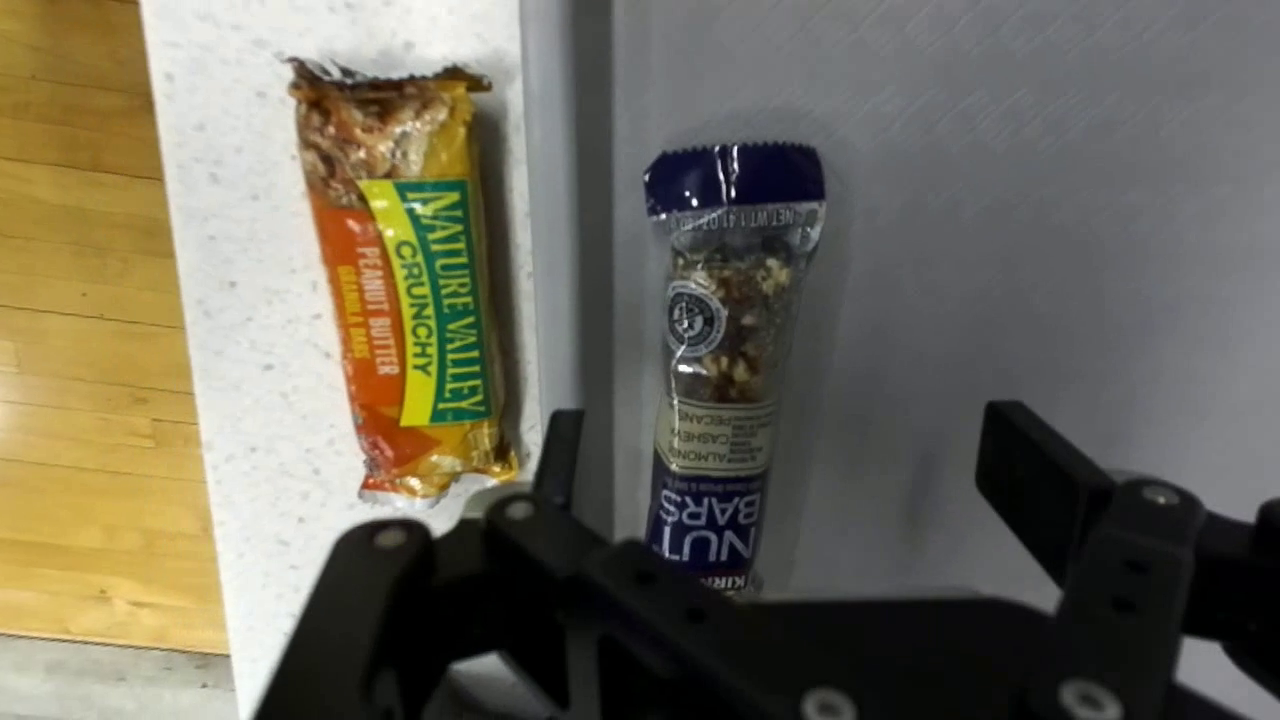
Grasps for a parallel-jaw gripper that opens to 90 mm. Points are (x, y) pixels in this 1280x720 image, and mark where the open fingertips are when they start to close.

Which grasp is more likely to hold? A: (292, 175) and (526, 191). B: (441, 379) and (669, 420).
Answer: A

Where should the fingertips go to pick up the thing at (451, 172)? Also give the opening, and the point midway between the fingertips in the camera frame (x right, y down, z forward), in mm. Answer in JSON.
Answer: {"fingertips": [[317, 298], [539, 308]], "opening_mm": 61, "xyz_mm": [-61, -13, 203]}

